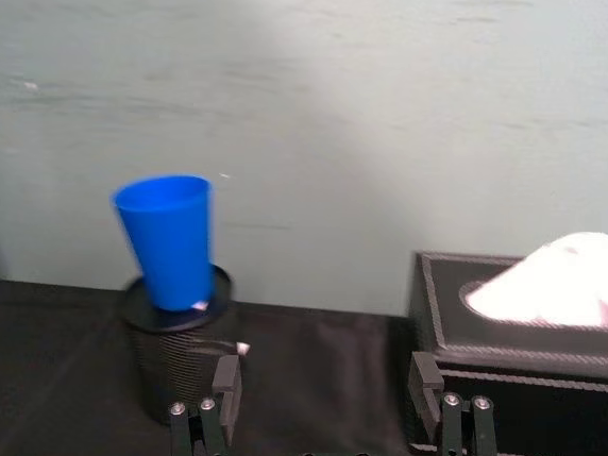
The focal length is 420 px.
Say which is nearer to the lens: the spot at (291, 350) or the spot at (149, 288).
The spot at (149, 288).
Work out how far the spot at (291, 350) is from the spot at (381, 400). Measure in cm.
9.2 cm.
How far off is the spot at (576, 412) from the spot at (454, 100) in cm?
42.2 cm.
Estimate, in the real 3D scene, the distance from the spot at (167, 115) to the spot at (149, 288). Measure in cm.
43.8 cm.
